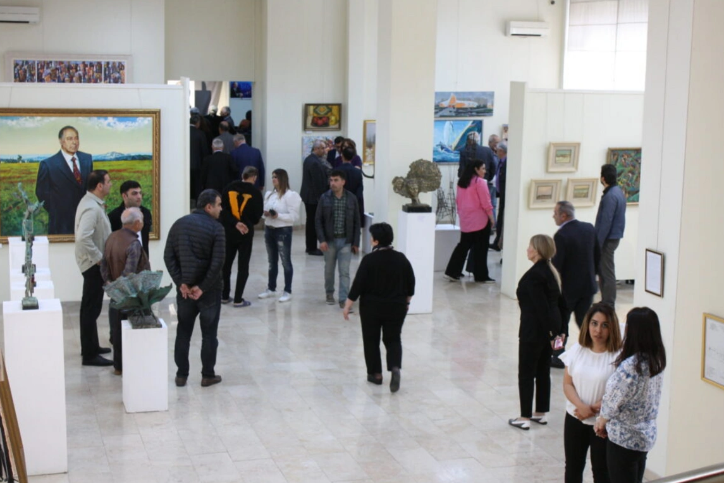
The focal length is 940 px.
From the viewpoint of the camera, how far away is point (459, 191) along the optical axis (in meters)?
13.1

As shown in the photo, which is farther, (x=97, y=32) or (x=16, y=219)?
(x=97, y=32)

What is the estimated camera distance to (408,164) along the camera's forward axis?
37.9 feet

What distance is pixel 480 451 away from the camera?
711 centimetres

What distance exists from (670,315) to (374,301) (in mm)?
2672

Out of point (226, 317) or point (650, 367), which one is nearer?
point (650, 367)

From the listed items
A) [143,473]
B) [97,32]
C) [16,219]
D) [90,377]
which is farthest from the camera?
[97,32]

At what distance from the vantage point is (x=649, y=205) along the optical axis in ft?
21.8

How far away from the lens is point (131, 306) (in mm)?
7719

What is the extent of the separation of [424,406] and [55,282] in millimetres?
5420

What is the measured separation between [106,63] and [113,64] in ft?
0.40

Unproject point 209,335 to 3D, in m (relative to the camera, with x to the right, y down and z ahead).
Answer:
(-1.36, 0.84, 8.34)

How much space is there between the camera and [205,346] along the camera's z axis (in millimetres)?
8375

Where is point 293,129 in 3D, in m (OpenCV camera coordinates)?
(-1.32, -2.14, 17.89)

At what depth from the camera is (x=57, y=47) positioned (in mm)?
16566

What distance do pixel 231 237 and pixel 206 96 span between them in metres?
13.5

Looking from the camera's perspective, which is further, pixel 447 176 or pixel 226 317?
pixel 447 176

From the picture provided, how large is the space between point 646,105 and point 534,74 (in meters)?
13.1

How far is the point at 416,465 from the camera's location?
681 cm

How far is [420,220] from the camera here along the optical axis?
35.9 feet

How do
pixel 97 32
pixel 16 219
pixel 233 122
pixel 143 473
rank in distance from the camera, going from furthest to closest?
pixel 233 122 > pixel 97 32 > pixel 16 219 > pixel 143 473

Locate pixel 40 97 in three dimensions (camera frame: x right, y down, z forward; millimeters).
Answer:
(-3765, -1683, 10917)

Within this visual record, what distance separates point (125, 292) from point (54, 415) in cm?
142
